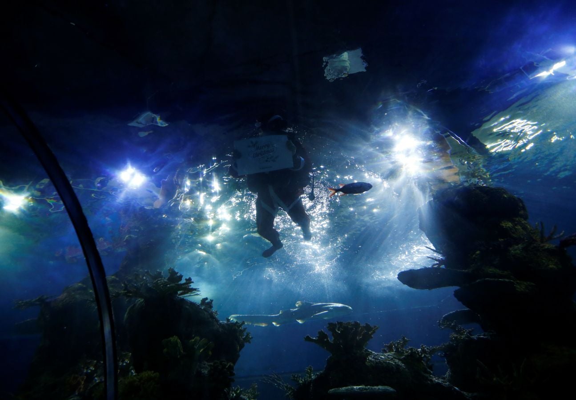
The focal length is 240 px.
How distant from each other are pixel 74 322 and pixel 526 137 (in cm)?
1843

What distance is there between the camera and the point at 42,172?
8055 mm

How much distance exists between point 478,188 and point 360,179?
4014 millimetres

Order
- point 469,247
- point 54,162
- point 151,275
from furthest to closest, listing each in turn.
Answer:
1. point 469,247
2. point 151,275
3. point 54,162

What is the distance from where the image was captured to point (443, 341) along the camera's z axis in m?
27.4

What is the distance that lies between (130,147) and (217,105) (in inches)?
120

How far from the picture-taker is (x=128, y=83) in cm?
488

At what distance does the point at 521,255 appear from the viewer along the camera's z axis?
20.1ft

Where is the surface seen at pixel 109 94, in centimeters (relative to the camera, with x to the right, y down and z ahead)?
(-373, -221, 504)

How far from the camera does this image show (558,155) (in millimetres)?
11516

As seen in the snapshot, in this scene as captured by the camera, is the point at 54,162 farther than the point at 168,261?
No

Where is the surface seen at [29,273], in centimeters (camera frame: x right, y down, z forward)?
(-2527, 716, 2361)

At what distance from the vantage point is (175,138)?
22.0 feet

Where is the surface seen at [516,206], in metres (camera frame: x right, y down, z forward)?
(6.98, 0.20, 7.38)

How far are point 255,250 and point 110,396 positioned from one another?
1671cm

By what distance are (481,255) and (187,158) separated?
9250mm

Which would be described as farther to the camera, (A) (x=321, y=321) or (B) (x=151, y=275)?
(A) (x=321, y=321)

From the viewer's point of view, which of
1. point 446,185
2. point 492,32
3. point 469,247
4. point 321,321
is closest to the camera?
point 492,32

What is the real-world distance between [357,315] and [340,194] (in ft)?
85.7

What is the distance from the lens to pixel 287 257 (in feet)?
62.2

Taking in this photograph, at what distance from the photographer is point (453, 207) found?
815 centimetres

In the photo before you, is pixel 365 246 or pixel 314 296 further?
pixel 314 296

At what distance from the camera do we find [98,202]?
33.1 feet
